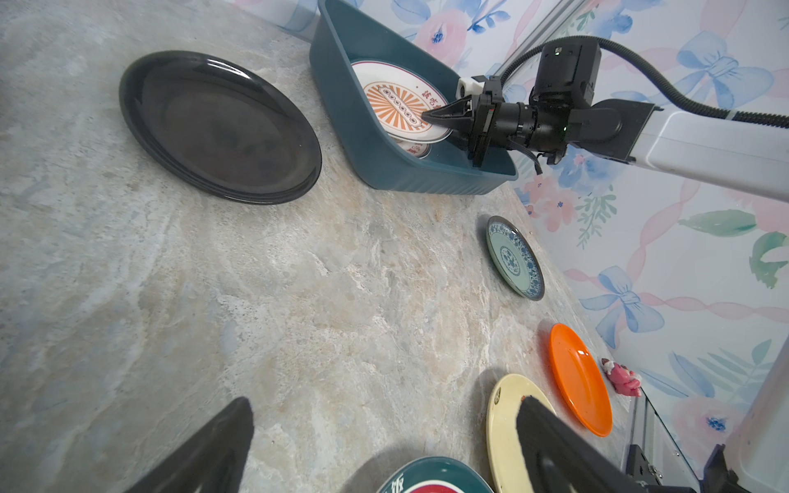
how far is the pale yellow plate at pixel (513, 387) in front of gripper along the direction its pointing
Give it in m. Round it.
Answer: 0.16 m in the pointing direction.
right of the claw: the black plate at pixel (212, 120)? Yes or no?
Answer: No.
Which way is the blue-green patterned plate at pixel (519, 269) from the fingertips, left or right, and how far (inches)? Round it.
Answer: Around 9 in right.
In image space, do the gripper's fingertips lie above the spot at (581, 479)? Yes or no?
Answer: Yes.
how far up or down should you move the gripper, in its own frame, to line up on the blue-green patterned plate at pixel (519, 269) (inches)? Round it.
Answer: It's 6 in down in the gripper's frame.
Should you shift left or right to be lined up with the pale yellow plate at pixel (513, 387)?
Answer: That's right.
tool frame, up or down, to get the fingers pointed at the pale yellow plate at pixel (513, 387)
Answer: Go down.
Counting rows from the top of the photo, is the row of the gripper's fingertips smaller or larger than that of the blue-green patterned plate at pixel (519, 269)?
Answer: The row number is larger for the gripper's fingertips.
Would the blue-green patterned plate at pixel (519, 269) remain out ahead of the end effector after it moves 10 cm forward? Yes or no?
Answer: Yes.
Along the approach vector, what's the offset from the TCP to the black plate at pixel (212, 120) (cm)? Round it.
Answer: Around 20 cm to go.
